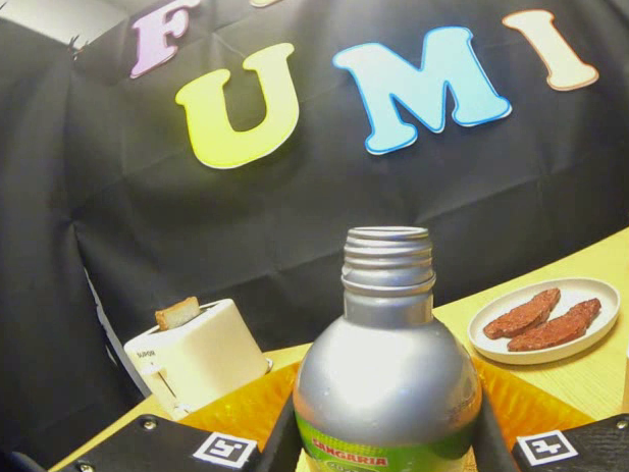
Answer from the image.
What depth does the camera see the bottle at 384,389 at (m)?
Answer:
0.085 metres
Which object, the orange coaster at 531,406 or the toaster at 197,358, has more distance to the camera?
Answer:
the toaster
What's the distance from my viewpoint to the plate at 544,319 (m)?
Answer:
0.309 metres
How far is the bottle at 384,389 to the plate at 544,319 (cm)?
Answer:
33.5 centimetres
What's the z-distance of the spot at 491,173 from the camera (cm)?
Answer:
56.3 centimetres
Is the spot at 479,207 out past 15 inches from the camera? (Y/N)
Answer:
Y
